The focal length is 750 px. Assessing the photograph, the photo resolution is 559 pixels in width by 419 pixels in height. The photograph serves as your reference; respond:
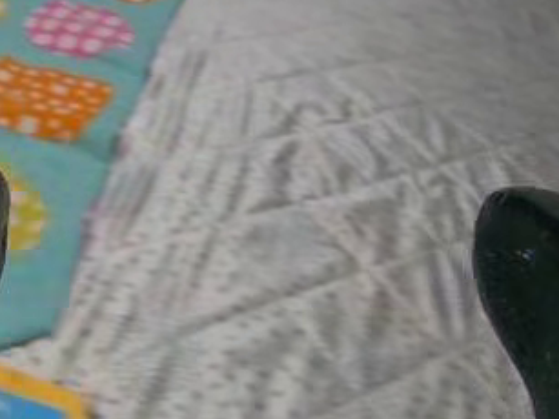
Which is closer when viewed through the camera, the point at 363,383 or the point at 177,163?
the point at 363,383

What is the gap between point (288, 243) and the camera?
2.129ft

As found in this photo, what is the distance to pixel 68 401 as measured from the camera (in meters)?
0.465

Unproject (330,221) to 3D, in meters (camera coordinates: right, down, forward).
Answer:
(0.045, 0.011, 0.689)

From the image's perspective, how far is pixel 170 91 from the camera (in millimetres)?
777

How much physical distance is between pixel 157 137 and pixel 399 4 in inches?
21.76

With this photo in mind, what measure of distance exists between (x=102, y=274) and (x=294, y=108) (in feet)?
1.102

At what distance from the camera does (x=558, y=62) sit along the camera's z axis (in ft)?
3.631

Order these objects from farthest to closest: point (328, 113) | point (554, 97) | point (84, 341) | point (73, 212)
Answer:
point (554, 97) > point (328, 113) > point (73, 212) > point (84, 341)

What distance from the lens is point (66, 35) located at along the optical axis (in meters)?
0.801

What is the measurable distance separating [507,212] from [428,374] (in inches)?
19.79

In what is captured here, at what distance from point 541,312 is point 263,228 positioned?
1.853 feet

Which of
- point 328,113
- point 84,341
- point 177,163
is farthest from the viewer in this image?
point 328,113

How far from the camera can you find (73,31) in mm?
812

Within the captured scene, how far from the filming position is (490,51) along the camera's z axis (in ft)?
3.513

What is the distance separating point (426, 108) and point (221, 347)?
46.5 centimetres

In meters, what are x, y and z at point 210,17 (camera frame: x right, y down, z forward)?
(-0.088, -0.243, 0.926)

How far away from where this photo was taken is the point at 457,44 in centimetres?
105.7

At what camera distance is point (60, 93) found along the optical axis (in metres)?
0.718

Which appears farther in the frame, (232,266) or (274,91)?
(274,91)

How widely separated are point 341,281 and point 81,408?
0.251 m

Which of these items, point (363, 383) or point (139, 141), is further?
point (139, 141)

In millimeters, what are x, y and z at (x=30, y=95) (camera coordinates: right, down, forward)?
(-244, -111, 702)
